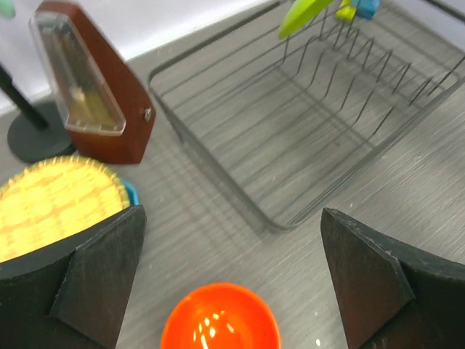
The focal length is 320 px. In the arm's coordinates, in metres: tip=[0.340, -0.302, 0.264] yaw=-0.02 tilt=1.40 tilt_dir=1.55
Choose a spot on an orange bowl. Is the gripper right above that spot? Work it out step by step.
Orange bowl: pixel (221, 318)
Going straight down, the gripper lands at: (232, 289)
Offset right in the image ≈ -0.012 m
Offset up in the image ≈ -0.023 m
Image right, in the arm's axes = (cos(yaw), sin(yaw)) = (cos(-0.02), sin(-0.02)) = (1.000, -0.020)
Image up, in the arm's axes = (-sin(yaw), cos(yaw)) = (0.020, 1.000)
Move = offset right × image right + offset up × image up = -0.012 × (1.000, -0.020) + (-0.023) × (0.020, 1.000) = (-0.012, -0.023) m
New position = tip + move = (0.340, -0.302) + (-0.012, -0.023) = (0.328, -0.325) m
Length of the move = √((-0.012)² + (-0.023)²) = 0.026 m
Lined up (within 0.02 m)? 0.026 ≥ 0.02, so no
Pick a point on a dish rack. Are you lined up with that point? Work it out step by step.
Dish rack: pixel (288, 109)
Going straight down, the gripper lands at: (232, 289)
Offset right in the image ≈ 0.084 m
Offset up in the image ≈ 0.275 m
Image right, in the arm's axes = (cos(yaw), sin(yaw)) = (cos(-0.02), sin(-0.02)) = (1.000, -0.020)
Image up, in the arm's axes = (-sin(yaw), cos(yaw)) = (0.020, 1.000)
Move = offset right × image right + offset up × image up = 0.084 × (1.000, -0.020) + 0.275 × (0.020, 1.000) = (0.090, 0.273) m
New position = tip + move = (0.340, -0.302) + (0.090, 0.273) = (0.430, -0.029) m
Length of the move = √(0.090² + 0.273²) = 0.287 m
Lined up (within 0.02 m)? 0.287 ≥ 0.02, so no
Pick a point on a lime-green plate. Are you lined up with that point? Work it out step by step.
Lime-green plate: pixel (294, 19)
Going straight down, the gripper lands at: (232, 289)
Offset right in the image ≈ 0.068 m
Offset up in the image ≈ 0.266 m
Image right, in the arm's axes = (cos(yaw), sin(yaw)) = (cos(-0.02), sin(-0.02)) = (1.000, -0.020)
Image up, in the arm's axes = (-sin(yaw), cos(yaw)) = (0.020, 1.000)
Move = offset right × image right + offset up × image up = 0.068 × (1.000, -0.020) + 0.266 × (0.020, 1.000) = (0.073, 0.265) m
New position = tip + move = (0.340, -0.302) + (0.073, 0.265) = (0.413, -0.037) m
Length of the move = √(0.073² + 0.265²) = 0.275 m
Lined up (within 0.02 m)? 0.275 ≥ 0.02, so no
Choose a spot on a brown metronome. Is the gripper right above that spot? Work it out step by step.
Brown metronome: pixel (103, 103)
Going straight down, the gripper lands at: (232, 289)
Offset right in the image ≈ -0.151 m
Offset up in the image ≈ 0.196 m
Image right, in the arm's axes = (cos(yaw), sin(yaw)) = (cos(-0.02), sin(-0.02)) = (1.000, -0.020)
Image up, in the arm's axes = (-sin(yaw), cos(yaw)) = (0.020, 1.000)
Move = offset right × image right + offset up × image up = -0.151 × (1.000, -0.020) + 0.196 × (0.020, 1.000) = (-0.147, 0.199) m
New position = tip + move = (0.340, -0.302) + (-0.147, 0.199) = (0.193, -0.103) m
Length of the move = √((-0.147)² + 0.199²) = 0.247 m
Lined up (within 0.02 m)? 0.247 ≥ 0.02, so no
